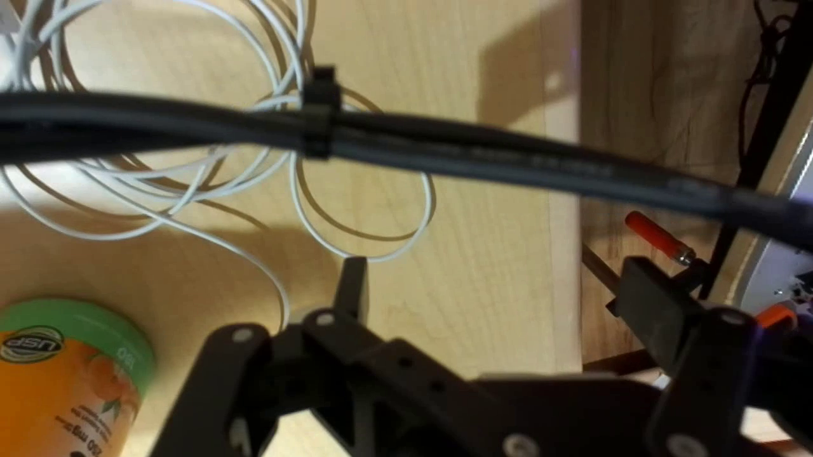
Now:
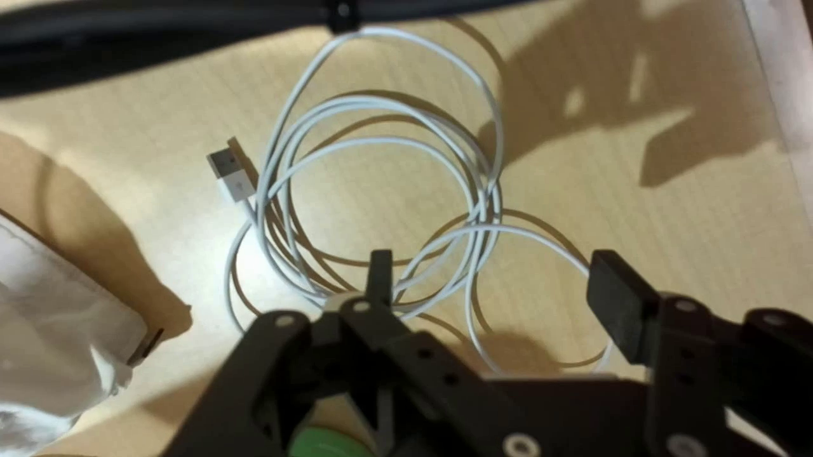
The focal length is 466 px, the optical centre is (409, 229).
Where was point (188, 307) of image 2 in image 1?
out of view
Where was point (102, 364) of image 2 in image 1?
out of view
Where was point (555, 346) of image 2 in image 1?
[337, 245]
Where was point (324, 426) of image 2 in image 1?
[86, 299]
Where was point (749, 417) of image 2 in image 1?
on the gripper
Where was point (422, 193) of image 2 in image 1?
[226, 70]
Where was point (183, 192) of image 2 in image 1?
out of view
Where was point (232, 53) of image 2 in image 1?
out of view
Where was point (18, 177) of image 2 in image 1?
out of view
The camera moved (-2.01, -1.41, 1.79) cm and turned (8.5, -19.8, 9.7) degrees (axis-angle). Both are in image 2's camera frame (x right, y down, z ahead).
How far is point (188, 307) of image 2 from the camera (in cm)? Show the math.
Match in image 1: out of view, so can't triangulate
Estimated depth ≈ 25.7 cm
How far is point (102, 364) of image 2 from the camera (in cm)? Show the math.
Match in image 1: out of view, so can't triangulate
Estimated depth ≈ 22.3 cm
